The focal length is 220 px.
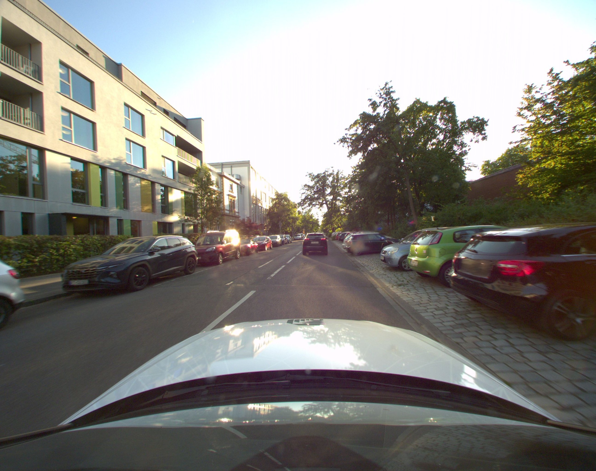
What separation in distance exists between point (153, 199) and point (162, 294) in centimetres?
1927

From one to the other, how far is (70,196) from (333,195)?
5249cm

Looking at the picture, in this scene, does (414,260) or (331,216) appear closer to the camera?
(414,260)

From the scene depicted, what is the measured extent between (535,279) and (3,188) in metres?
16.7

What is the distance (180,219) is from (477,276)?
2726 centimetres

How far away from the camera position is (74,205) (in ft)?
47.1

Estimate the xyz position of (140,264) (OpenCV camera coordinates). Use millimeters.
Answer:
(-4838, 888, 6672)

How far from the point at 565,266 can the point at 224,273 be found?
8.92m

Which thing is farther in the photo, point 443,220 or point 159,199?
point 159,199

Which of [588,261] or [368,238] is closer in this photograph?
[588,261]

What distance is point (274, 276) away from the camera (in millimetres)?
7866

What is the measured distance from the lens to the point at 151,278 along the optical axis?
23.4 ft

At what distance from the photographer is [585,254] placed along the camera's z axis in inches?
113

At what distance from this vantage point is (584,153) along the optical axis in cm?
1323

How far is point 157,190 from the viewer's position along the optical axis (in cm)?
2180

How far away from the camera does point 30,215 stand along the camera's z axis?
1235 cm

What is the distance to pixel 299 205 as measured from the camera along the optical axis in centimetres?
6016

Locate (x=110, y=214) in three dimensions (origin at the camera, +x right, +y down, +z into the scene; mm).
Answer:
(-14476, -1435, 16872)

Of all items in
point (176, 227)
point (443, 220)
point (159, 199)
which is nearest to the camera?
point (443, 220)

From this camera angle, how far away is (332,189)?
213ft

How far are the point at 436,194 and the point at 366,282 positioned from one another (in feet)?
47.8

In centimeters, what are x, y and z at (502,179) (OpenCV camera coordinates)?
(2676, -723, 2974)

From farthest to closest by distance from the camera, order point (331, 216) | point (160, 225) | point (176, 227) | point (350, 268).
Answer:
1. point (331, 216)
2. point (160, 225)
3. point (176, 227)
4. point (350, 268)
